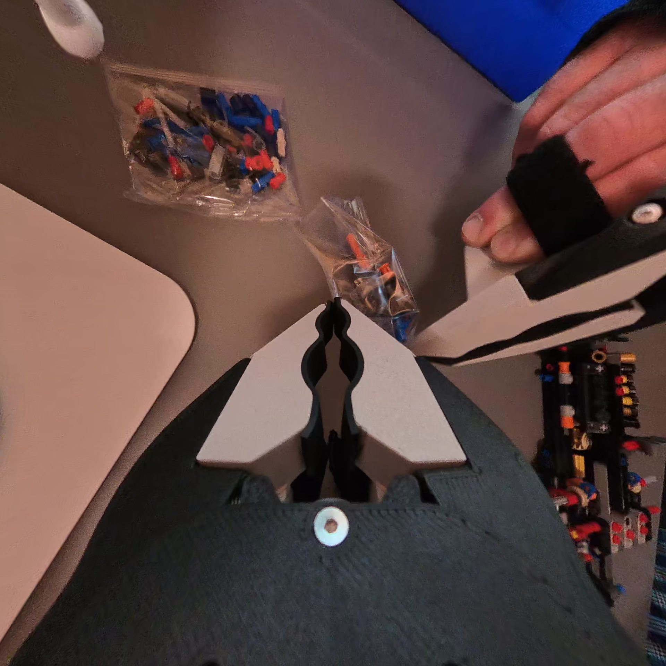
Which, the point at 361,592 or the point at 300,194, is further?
the point at 300,194

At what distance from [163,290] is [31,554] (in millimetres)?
131

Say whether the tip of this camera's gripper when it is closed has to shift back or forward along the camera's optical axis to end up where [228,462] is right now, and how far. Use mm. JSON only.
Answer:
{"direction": "back", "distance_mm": 88}

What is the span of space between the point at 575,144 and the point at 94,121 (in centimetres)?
22.2

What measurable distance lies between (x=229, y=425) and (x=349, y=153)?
188 millimetres

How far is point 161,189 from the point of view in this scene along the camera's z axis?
15.2 cm

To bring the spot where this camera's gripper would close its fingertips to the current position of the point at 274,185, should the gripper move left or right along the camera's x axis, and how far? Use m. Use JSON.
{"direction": "left", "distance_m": 0.035}

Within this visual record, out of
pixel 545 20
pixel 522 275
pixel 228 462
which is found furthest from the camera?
pixel 545 20

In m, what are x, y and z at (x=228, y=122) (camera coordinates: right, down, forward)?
(-0.060, -0.121, 0.161)

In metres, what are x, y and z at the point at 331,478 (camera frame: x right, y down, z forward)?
(-0.001, 0.089, 0.170)

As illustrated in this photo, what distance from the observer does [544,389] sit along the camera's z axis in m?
0.220

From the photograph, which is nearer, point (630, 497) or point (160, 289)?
point (160, 289)

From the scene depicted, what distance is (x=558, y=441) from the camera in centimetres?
20.9

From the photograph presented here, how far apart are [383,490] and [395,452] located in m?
0.019

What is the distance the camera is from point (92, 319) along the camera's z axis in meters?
0.137

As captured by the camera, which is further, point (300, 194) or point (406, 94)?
point (406, 94)

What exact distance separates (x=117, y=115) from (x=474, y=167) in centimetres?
23.5

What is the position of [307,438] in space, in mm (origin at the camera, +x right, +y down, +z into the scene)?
(-6, 26, 70)

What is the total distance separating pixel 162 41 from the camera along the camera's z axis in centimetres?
15.7

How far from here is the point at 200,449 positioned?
6.6cm

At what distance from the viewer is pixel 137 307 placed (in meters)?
0.143

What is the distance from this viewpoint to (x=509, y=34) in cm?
19.4

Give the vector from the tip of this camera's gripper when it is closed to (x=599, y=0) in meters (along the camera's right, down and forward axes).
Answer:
(0.154, -0.176, 0.010)

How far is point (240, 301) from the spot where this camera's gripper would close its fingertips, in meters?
0.054

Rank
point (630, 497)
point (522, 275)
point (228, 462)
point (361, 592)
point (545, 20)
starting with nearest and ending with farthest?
point (361, 592) < point (228, 462) < point (522, 275) < point (545, 20) < point (630, 497)

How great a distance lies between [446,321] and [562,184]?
6.5 centimetres

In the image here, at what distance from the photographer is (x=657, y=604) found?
239 millimetres
